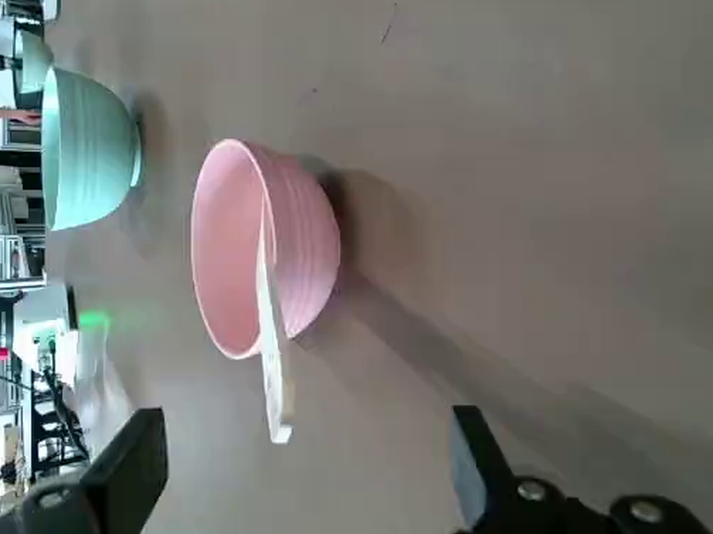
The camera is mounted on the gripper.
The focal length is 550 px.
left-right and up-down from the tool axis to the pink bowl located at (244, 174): Left 51 mm, up 61 mm.
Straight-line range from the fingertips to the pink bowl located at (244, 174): 202 mm.
